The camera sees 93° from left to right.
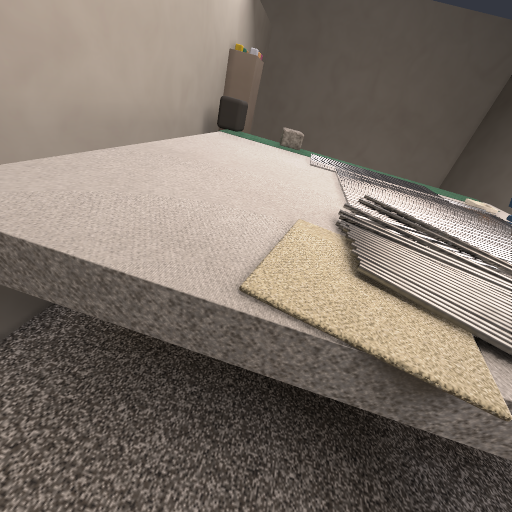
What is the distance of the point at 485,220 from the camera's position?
47.05 inches

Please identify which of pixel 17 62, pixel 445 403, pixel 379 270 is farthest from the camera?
pixel 17 62

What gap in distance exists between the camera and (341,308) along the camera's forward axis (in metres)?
0.37

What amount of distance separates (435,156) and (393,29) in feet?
6.89

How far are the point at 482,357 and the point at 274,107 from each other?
197.65 inches

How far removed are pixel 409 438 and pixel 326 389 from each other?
0.93m

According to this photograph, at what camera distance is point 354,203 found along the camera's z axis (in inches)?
34.99

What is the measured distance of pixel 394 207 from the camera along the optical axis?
977 mm

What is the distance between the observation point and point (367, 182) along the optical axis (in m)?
1.32

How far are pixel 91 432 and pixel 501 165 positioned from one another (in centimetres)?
495.7

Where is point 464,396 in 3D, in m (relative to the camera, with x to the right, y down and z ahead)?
(0.247, 0.167, 0.288)

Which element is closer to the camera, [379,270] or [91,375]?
[379,270]

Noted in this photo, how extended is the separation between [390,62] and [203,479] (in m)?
5.38

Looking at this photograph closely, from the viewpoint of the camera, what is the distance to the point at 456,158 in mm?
4277

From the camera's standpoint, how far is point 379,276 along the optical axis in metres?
0.44

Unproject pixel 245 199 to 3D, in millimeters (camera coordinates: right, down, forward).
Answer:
(-30, -163, 700)

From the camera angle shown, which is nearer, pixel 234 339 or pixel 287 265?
pixel 234 339

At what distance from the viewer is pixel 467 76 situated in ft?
12.27

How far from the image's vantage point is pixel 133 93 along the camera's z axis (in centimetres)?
117.7

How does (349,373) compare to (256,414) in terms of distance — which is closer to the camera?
(349,373)

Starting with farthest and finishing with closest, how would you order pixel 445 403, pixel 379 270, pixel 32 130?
pixel 32 130 → pixel 379 270 → pixel 445 403

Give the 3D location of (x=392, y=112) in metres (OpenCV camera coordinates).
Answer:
(2.334, -2.453, 4.145)

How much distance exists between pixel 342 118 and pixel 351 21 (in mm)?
1293
